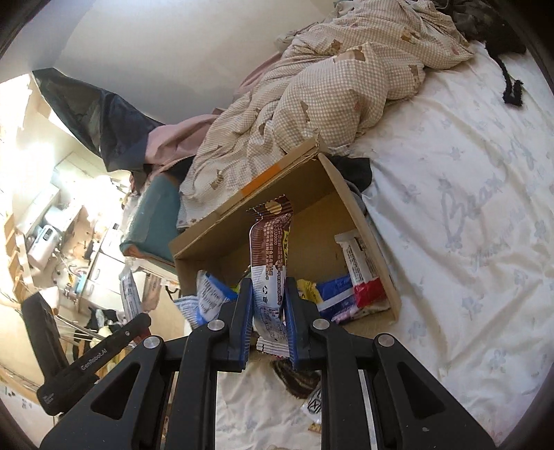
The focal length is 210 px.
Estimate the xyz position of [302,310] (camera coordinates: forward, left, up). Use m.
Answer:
(0.087, -0.015, -0.035)

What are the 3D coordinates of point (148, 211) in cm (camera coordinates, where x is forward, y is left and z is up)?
(68.4, 43.2, 6.7)

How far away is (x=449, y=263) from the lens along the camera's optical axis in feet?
0.590

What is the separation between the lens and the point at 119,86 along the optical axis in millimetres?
1068

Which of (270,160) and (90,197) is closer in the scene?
(270,160)

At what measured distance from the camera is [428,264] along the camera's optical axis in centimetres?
20.1

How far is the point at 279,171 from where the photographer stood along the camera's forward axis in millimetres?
407

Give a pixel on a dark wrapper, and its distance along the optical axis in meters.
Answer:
(294,377), 0.242 meters

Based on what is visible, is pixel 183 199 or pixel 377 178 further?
pixel 183 199

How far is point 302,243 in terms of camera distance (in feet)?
1.027

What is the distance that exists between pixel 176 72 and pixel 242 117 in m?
1.139

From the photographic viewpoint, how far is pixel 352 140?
38.2 cm

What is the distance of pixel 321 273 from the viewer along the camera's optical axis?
0.290m

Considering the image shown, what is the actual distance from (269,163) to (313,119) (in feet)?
0.574

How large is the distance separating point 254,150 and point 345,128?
256 millimetres

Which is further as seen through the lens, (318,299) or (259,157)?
(259,157)

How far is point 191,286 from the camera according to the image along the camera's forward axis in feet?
1.077

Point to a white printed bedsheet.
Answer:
(467, 208)

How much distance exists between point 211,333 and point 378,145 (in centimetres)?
40.1
